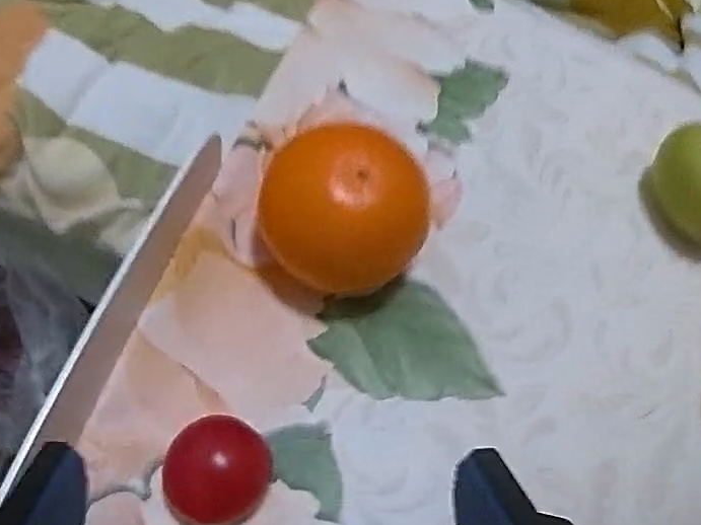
From the camera's view, can you rule out the big orange at (344,205) being to the right of the red cherry tomato at (217,468)?
no
To help someone find the red cherry tomato at (217,468), should I tell them to look left of the big orange at (344,205) in the image?
yes
